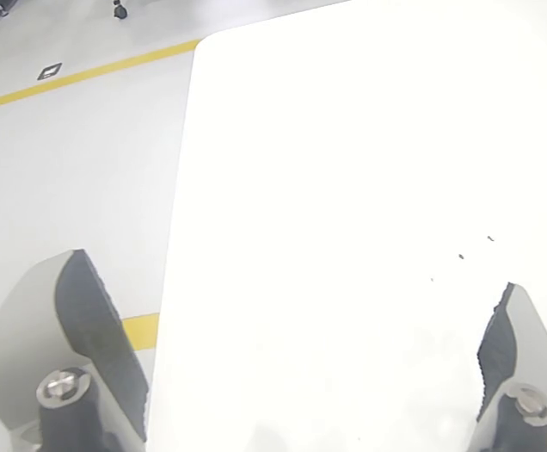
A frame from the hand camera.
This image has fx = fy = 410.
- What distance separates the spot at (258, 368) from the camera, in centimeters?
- about 24.0 centimeters
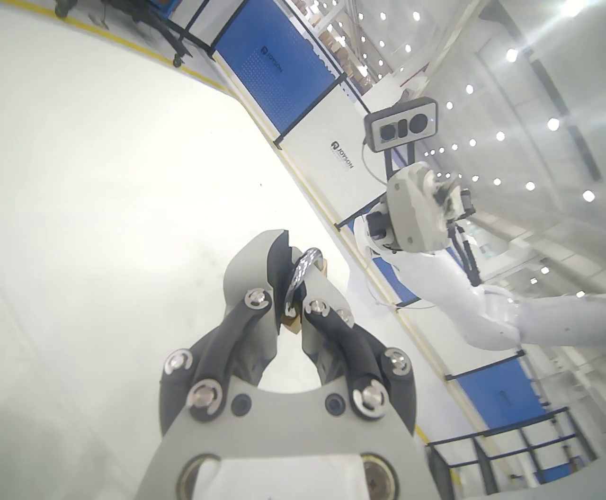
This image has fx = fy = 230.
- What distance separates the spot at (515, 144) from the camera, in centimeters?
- about 361.0 centimeters
